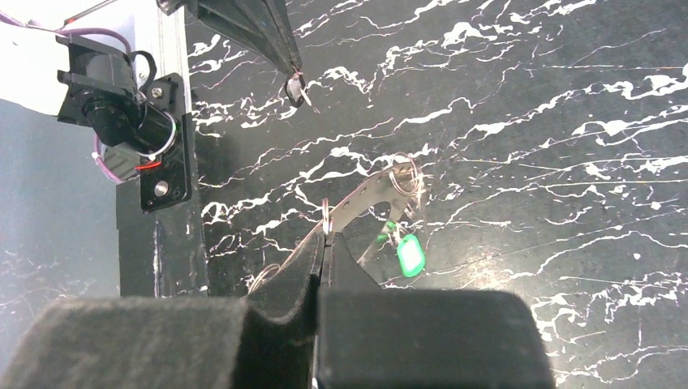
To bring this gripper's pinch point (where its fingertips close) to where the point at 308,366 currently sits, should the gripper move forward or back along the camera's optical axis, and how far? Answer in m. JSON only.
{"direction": "back", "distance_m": 0.090}

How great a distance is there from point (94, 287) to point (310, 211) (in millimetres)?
298

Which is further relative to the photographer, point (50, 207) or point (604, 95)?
point (50, 207)

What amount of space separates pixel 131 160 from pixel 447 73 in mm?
426

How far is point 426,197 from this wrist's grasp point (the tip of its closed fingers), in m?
0.23

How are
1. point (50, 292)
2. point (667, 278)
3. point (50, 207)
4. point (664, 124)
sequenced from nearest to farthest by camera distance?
point (667, 278) < point (664, 124) < point (50, 292) < point (50, 207)

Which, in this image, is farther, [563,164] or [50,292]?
[50,292]

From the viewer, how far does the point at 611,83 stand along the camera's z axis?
0.34 m

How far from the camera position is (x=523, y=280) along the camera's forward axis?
31.5 cm

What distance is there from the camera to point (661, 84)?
1.083 feet

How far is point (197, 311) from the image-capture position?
0.108ft

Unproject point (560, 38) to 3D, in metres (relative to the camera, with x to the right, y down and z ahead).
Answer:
(0.228, -0.169, 0.369)

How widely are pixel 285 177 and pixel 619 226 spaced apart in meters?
0.33

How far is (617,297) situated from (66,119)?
1.777 feet

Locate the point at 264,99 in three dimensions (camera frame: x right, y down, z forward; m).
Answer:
(-0.103, -0.126, 0.449)

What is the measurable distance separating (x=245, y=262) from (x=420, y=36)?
332 mm

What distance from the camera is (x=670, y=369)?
27.2 centimetres

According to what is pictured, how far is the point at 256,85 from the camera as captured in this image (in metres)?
0.46

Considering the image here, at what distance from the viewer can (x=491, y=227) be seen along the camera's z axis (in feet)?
1.10

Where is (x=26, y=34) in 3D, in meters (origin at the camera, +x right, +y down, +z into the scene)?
(-0.291, -0.150, 0.319)

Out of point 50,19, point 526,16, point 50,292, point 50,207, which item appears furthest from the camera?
point 50,19

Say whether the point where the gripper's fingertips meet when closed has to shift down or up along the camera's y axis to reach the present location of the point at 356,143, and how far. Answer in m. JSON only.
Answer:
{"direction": "up", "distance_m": 0.080}

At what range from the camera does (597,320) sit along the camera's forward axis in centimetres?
29.3

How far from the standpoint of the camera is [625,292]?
293 mm

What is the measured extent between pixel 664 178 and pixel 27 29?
1.948ft

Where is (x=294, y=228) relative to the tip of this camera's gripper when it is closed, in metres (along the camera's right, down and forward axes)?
(-0.047, 0.016, 0.239)

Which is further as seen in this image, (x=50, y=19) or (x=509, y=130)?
(x=50, y=19)
